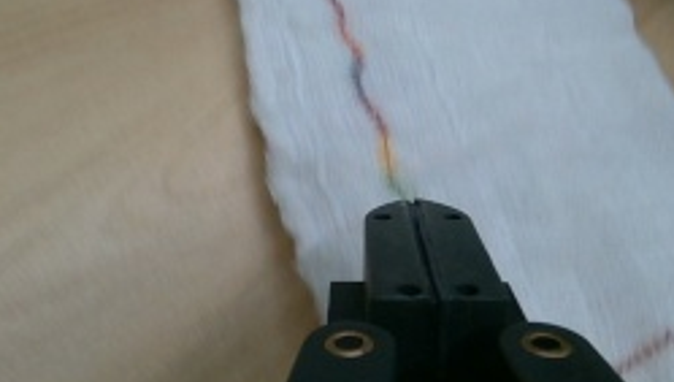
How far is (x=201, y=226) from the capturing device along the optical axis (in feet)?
0.42

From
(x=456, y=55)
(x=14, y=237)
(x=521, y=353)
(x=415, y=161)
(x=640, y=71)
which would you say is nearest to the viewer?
(x=521, y=353)

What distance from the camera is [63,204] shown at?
123 mm

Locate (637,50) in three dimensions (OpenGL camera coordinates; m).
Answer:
(0.112, 0.053, -0.218)

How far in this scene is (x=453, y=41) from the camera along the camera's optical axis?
0.612 ft

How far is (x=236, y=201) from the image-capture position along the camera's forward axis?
0.442 ft

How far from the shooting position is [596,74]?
0.658ft

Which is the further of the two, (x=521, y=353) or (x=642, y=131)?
(x=642, y=131)

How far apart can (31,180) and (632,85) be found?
188 millimetres

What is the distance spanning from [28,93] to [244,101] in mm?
49

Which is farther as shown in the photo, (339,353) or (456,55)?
(456,55)

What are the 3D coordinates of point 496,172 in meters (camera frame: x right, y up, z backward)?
(0.043, 0.005, -0.156)

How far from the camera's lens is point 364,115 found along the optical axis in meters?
0.16

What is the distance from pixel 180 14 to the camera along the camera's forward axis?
0.532ft

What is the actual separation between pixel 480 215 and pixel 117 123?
0.09 metres

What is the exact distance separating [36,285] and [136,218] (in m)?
0.02

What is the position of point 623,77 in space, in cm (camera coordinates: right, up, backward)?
(10.1, 4.0, -20.5)

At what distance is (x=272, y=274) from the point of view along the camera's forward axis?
0.13 meters

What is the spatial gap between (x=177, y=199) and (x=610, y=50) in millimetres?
166

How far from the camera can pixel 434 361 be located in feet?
0.25

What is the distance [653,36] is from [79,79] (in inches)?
8.35

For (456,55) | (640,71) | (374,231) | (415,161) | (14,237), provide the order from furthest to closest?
(640,71) → (456,55) → (415,161) → (14,237) → (374,231)

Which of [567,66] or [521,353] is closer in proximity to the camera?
[521,353]
